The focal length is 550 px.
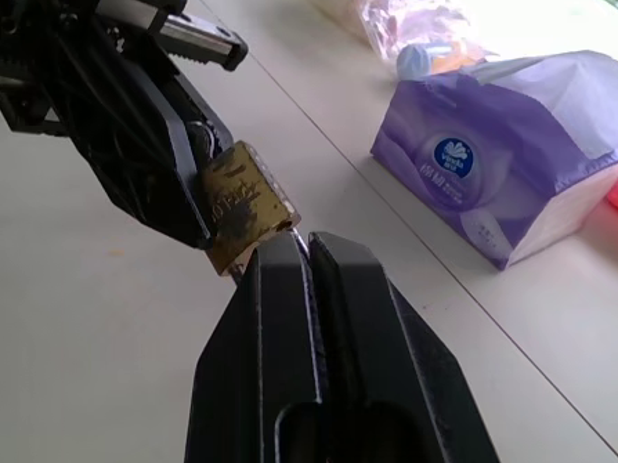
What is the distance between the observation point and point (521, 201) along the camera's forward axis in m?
0.32

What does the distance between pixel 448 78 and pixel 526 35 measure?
7.75 inches

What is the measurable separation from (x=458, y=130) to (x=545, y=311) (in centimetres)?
11.9

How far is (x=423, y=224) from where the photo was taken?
366 mm

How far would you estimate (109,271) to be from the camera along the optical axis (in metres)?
0.26

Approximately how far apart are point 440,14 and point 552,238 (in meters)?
0.22

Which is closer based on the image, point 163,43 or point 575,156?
point 163,43

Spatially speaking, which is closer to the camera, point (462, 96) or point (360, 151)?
point (462, 96)

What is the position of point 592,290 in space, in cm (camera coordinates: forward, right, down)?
(35.9, 17.6, 3.7)

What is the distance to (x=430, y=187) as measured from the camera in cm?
36.8

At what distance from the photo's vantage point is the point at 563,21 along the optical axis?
0.51m

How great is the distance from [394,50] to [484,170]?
176 millimetres

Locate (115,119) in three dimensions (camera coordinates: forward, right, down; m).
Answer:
(0.129, -0.047, -0.027)

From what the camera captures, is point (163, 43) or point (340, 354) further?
point (163, 43)

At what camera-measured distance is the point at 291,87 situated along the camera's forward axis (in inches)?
17.59

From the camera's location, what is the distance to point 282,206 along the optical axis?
11.8cm

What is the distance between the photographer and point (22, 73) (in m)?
0.14
